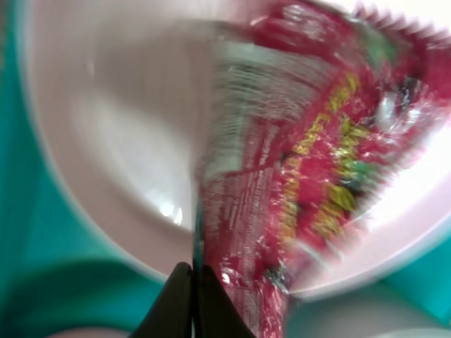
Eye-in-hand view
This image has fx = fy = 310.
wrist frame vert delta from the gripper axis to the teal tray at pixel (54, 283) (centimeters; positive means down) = 4.8
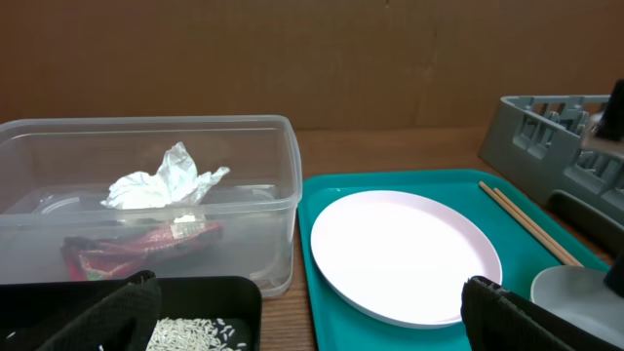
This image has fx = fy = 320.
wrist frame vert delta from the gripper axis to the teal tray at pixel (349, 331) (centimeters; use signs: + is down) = 16.0
